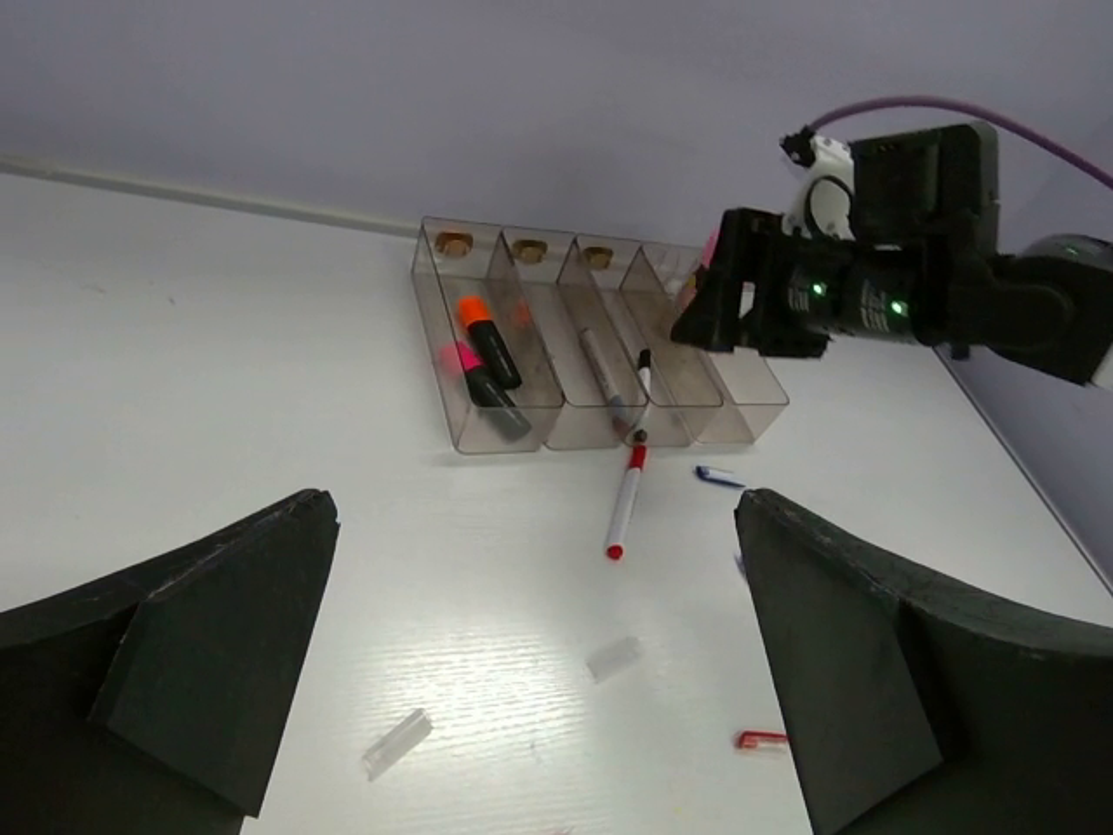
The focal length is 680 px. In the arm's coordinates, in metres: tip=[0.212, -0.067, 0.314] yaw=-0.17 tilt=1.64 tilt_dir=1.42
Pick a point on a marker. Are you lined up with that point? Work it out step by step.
Marker: pixel (623, 508)
Spot straight below the gripper: (370, 828)
Gap right in the picture ≈ 0.161 m
Gap up in the picture ≈ 0.244 m
Picture right, in the arm's axes = (cos(yaw), sin(yaw)) = (cos(-0.17), sin(-0.17)) = (0.986, -0.169)
Picture up, in the arm's axes = (-sin(yaw), cos(yaw)) = (0.169, 0.986)
Move = gap right × picture right + gap up × picture up = 0.161 × (0.986, -0.169) + 0.244 × (0.169, 0.986) = (0.200, 0.213) m
Goal = tip + move = (0.212, -0.067) + (0.200, 0.213) = (0.412, 0.146) m
Length of the move = √(0.200² + 0.213²) = 0.292 m
Lined up (within 0.02 m)? 0.292 ≥ 0.02, so no
